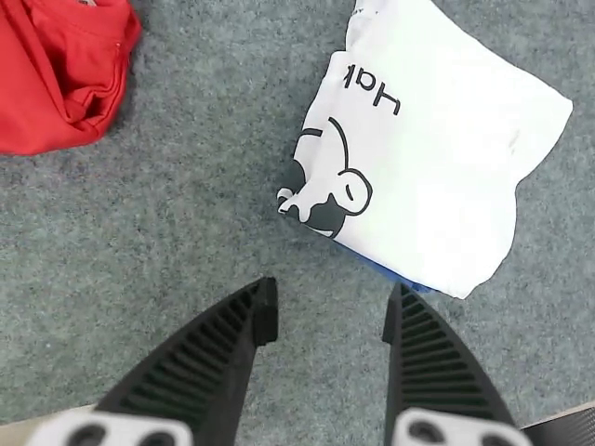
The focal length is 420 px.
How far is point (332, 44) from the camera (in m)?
0.29
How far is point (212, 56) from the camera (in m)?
0.27
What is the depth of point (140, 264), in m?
0.27
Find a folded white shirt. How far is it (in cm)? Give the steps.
Location: (438, 166)
Edge pixels: (372, 261), (472, 38)
Apparent size = sqrt((472 - 372)**2 + (261 - 38)**2) = 244 px
Actual size ~ 15.4 cm
Depth = focal length * actual size / apparent size = 420 * 15.4 / 244 = 26.5 cm
